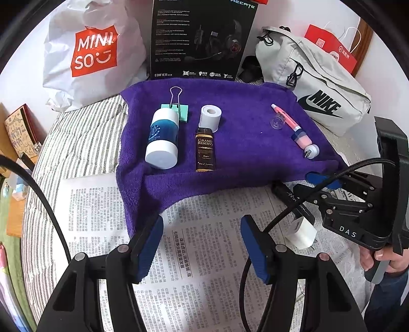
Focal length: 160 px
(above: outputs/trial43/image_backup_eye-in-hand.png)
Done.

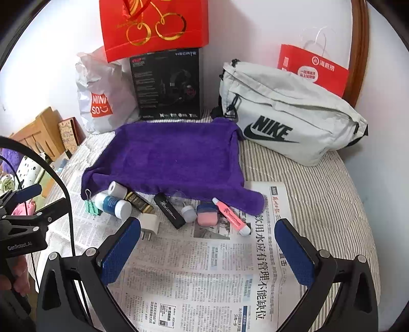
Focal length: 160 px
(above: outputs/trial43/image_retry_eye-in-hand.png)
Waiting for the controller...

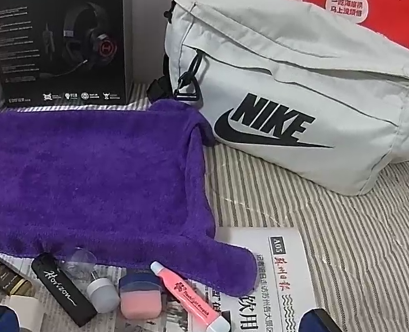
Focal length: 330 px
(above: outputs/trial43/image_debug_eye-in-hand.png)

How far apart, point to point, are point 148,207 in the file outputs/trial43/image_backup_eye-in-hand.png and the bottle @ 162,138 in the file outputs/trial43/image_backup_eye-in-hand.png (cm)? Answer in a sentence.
The distance from point 148,207 in the file outputs/trial43/image_backup_eye-in-hand.png to the bottle @ 162,138 in the file outputs/trial43/image_backup_eye-in-hand.png is 7.3cm.
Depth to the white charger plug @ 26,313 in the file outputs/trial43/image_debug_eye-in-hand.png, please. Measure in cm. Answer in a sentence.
The depth of the white charger plug @ 26,313 in the file outputs/trial43/image_debug_eye-in-hand.png is 20.7cm.
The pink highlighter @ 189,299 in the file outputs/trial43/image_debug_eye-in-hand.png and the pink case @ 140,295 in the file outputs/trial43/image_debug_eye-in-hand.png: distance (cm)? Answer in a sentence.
The actual distance between the pink highlighter @ 189,299 in the file outputs/trial43/image_debug_eye-in-hand.png and the pink case @ 140,295 in the file outputs/trial43/image_debug_eye-in-hand.png is close to 4.1cm.
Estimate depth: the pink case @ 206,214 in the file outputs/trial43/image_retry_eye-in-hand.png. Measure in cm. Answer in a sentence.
The distance between the camera and the pink case @ 206,214 in the file outputs/trial43/image_retry_eye-in-hand.png comes out to 25.5cm.
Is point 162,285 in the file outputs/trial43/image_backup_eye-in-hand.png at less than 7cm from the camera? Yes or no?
No.
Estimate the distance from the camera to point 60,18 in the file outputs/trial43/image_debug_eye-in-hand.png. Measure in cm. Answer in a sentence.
Point 60,18 in the file outputs/trial43/image_debug_eye-in-hand.png is at a depth of 40.1cm.
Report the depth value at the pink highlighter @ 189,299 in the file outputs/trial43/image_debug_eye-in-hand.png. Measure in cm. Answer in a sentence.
The image puts the pink highlighter @ 189,299 in the file outputs/trial43/image_debug_eye-in-hand.png at a depth of 25.2cm.
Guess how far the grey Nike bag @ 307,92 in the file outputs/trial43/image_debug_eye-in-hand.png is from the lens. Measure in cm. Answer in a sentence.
The grey Nike bag @ 307,92 in the file outputs/trial43/image_debug_eye-in-hand.png appears at a camera distance of 35.5cm.
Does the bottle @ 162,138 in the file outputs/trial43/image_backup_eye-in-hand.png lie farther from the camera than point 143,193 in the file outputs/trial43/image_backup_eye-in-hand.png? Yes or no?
Yes.
